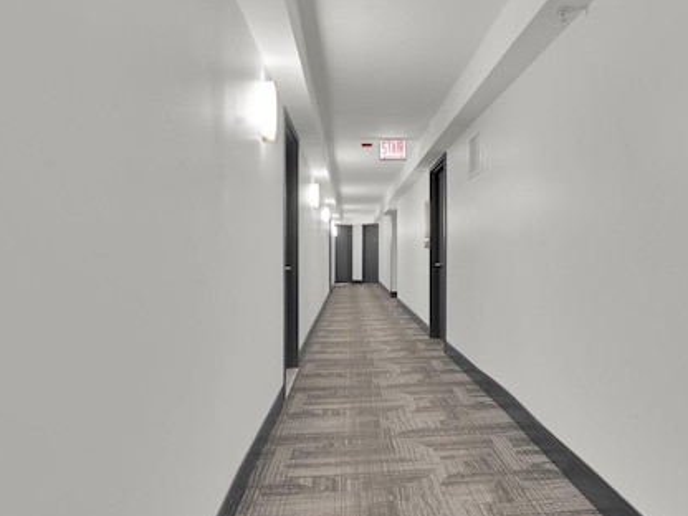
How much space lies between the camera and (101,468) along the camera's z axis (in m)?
1.08

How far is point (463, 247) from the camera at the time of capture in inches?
188

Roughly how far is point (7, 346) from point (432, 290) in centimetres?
594

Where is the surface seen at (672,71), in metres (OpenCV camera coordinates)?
(1.14, -0.65, 1.63)

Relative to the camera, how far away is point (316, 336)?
22.1 ft

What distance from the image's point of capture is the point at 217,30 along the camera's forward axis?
197cm

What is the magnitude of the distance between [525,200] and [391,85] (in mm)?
1779

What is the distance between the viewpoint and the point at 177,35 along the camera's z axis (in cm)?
154

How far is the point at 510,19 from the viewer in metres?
2.71

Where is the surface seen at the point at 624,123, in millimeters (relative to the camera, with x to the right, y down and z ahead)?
(1150, -552, 1940)

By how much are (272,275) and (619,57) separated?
7.56ft

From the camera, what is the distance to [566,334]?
250 cm

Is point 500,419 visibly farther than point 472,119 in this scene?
No

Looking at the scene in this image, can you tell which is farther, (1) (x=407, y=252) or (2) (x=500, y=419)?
(1) (x=407, y=252)

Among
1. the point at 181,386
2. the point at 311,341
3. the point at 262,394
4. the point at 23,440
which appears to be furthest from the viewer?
the point at 311,341

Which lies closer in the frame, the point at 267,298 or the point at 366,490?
the point at 366,490

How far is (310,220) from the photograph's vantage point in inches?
261

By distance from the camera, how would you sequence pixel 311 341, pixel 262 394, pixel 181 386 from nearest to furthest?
1. pixel 181 386
2. pixel 262 394
3. pixel 311 341

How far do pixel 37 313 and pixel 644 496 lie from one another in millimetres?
2053

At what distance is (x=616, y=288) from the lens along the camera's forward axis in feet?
6.58

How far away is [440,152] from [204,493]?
471 centimetres

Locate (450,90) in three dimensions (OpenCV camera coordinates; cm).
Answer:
(96, -149, 436)

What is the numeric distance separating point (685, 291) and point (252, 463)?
212 centimetres
